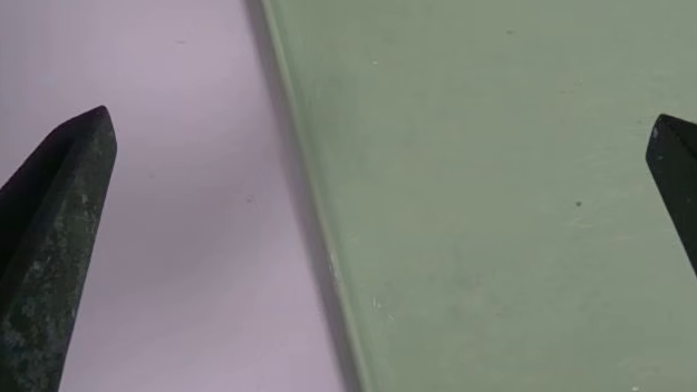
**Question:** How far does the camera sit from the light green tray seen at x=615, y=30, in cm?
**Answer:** ~25.5cm

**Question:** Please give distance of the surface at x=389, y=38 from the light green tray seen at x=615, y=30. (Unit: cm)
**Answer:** ~8.0cm

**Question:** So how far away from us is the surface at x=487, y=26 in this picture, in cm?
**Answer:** ~25.5cm

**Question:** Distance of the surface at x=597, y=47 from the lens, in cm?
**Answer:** ~25.5cm

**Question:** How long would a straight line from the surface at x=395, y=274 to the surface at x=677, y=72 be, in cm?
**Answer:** ~12.2cm

